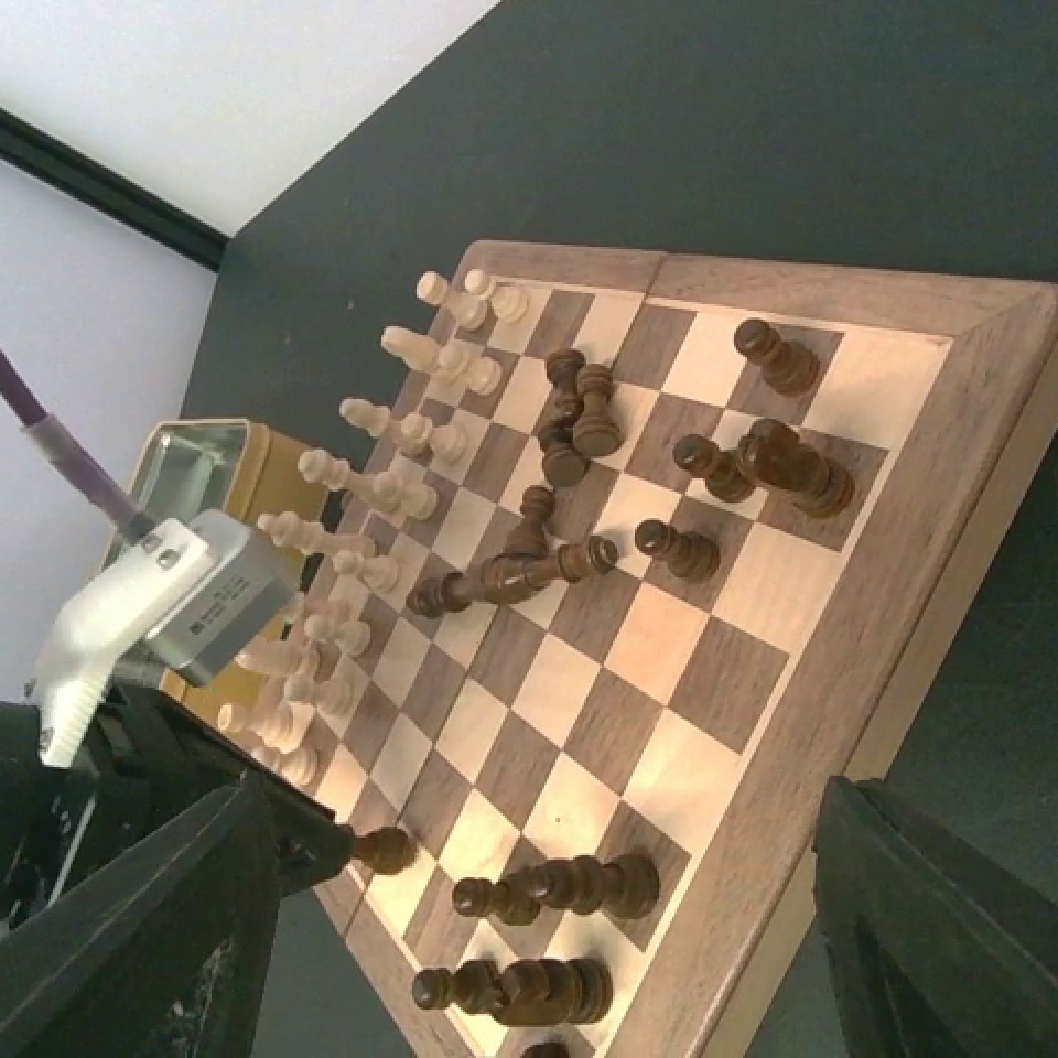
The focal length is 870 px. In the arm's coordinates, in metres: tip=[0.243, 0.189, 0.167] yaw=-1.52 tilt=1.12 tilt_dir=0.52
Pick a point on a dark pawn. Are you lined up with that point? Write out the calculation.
Dark pawn: pixel (693, 556)
Going straight down, the gripper lands at: (991, 899)
Offset right in the picture ≈ -0.057 m
Offset up in the picture ≈ 0.096 m
Picture right, in the arm's axes = (cos(yaw), sin(yaw)) = (cos(-1.52), sin(-1.52)) = (0.051, -0.999)
Picture up, in the arm's axes = (-sin(yaw), cos(yaw)) = (0.999, 0.051)
Move = offset right × picture right + offset up × picture up = -0.057 × (0.051, -0.999) + 0.096 × (0.999, 0.051) = (0.093, 0.062) m
Goal = tip + move = (0.243, 0.189) + (0.093, 0.062) = (0.336, 0.251) m
Distance to move = √(0.093² + 0.062²) = 0.112 m
Lined up (within 0.02 m)? 0.112 ≥ 0.02, so no
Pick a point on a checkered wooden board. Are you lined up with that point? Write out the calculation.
Checkered wooden board: pixel (633, 710)
Going straight down, the gripper lands at: (991, 899)
Offset right in the picture ≈ -0.091 m
Offset up in the picture ≈ 0.059 m
Picture right, in the arm's axes = (cos(yaw), sin(yaw)) = (cos(-1.52), sin(-1.52)) = (0.051, -0.999)
Picture up, in the arm's axes = (-sin(yaw), cos(yaw)) = (0.999, 0.051)
Move = offset right × picture right + offset up × picture up = -0.091 × (0.051, -0.999) + 0.059 × (0.999, 0.051) = (0.054, 0.094) m
Goal = tip + move = (0.243, 0.189) + (0.054, 0.094) = (0.297, 0.283) m
Distance to move = √(0.054² + 0.094²) = 0.108 m
Lined up (within 0.02 m)? 0.108 ≥ 0.02, so no
